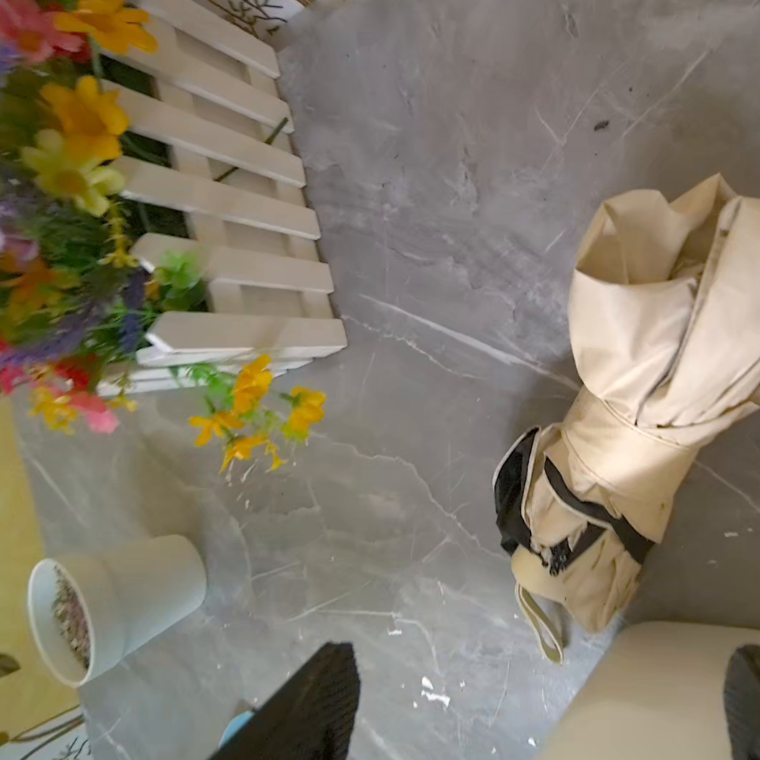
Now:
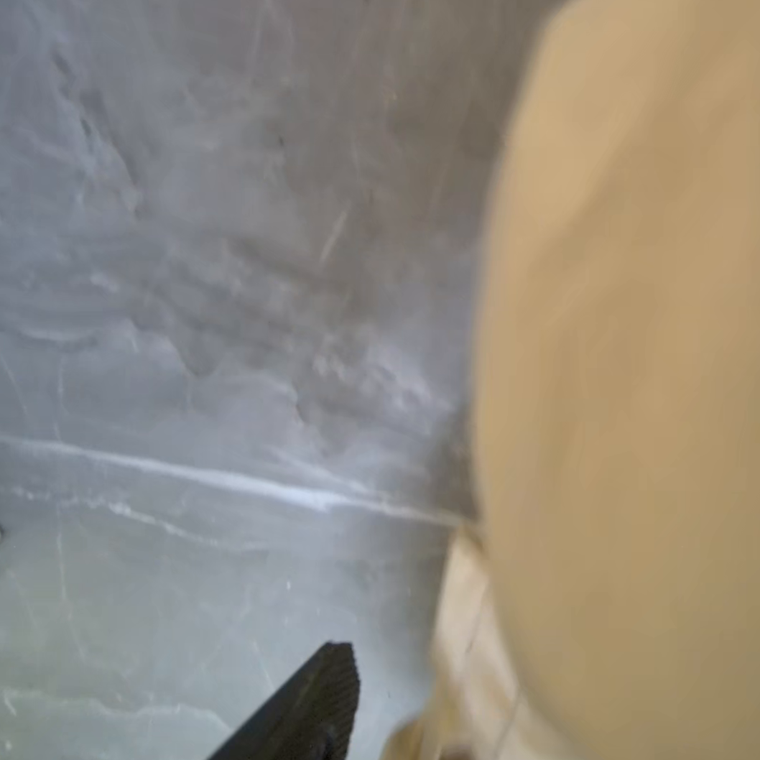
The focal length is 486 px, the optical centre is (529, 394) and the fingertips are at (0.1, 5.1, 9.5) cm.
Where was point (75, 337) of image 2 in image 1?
[424, 259]
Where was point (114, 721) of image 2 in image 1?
[358, 460]
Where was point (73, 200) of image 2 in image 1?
[448, 202]
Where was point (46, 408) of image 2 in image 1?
[396, 288]
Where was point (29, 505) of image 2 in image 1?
[367, 333]
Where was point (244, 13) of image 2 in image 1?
[547, 149]
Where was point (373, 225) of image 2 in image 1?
[572, 241]
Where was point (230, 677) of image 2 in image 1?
[430, 447]
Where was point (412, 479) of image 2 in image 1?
[554, 357]
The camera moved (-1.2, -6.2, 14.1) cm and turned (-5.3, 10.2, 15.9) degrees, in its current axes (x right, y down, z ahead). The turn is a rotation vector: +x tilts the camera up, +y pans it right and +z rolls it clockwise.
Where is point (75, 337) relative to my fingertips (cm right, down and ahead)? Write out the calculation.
Same point in image 1: (424, 259)
Lens distortion: small
Corrected for the turn = (424, 259) rotated by (5.3, -10.2, -15.9) degrees = (281, 249)
Shift in x = 281 − 75 = 206 px
Pixels from centre = 281 − 529 = -248 px
Depth = (focal length × move right − pixels from centre × move ahead) ÷ shift = (486 × (-1.2) − (-248) × 14.1) ÷ 206 = (-583.2 − (-3496.8)) ÷ 206 = 2913.6 ÷ 206 = 14.1 cm
Right of the camera = (x − centre x) × depth ÷ focal length = (75 − 529) × 14.1 ÷ 486 = -13.2 cm
Down from the camera = (y − centre y) × depth ÷ focal length = (337 − 394) × 14.1 ÷ 486 = -1.7 cm
Offset = (right, down, depth) − fingertips = (-13.2, -1.7, 14.1) − (0.1, 5.1, 9.5) = (-13.3, -6.8, 4.6) cm
Between the fingers? no
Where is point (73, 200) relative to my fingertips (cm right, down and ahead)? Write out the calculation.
Same point in image 1: (448, 202)
Lens distortion: small
Corrected for the turn = (448, 202) rotated by (5.3, -10.2, -15.9) degrees = (288, 181)
Shift in x = 288 − 73 = 215 px
Pixels from centre = 288 − 529 = -241 px
Depth = (focal length × move right − pixels from centre × move ahead) ÷ shift = (486 × (-1.2) − (-241) × 14.1) ÷ 215 = (-583.2 − (-3398.1)) ÷ 215 = 2814.9 ÷ 215 = 13.1 cm
Right of the camera ≈ -12.4 cm
Down from the camera ≈ -4.9 cm
Offset = (right, down, depth) − fingertips = (-12.4, -4.9, 13.1) − (0.1, 5.1, 9.5) = (-12.5, -10.0, 3.6) cm
Between the fingers? no
